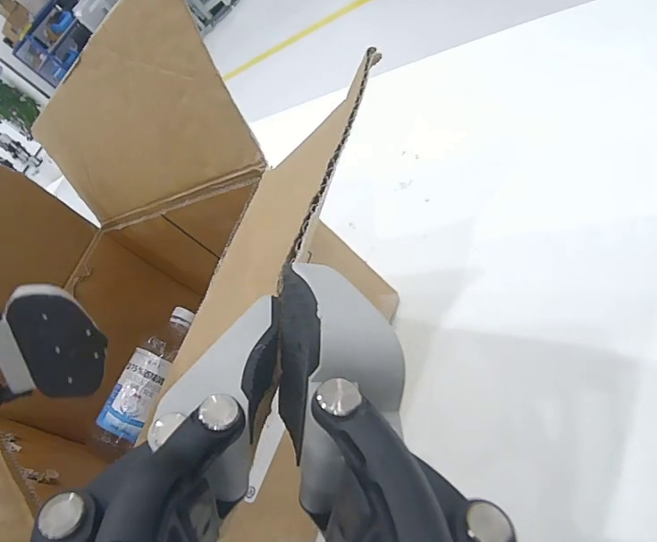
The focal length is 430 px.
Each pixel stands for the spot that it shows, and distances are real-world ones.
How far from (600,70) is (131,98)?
0.356 meters

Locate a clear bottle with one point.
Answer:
(138, 380)

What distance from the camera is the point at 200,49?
22.6 centimetres

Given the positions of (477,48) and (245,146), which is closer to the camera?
(245,146)

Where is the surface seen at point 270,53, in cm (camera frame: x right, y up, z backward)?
(-42.5, 149.7, -301.6)

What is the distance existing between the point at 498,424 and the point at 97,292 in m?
0.385

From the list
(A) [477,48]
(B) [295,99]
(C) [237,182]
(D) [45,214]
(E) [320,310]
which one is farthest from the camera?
(B) [295,99]

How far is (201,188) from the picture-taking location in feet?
1.029

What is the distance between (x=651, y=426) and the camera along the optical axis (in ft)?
0.708

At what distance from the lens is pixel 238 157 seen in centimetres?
26.8

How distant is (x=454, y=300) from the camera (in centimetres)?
32.5

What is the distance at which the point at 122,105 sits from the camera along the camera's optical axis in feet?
0.976

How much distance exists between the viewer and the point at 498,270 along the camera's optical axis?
31.7 cm

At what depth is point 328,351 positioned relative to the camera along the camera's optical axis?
0.084 metres

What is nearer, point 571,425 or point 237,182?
point 571,425

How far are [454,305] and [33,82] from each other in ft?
23.840

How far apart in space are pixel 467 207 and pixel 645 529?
0.799 feet

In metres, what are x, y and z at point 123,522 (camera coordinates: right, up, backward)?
(-0.031, -0.037, -0.058)
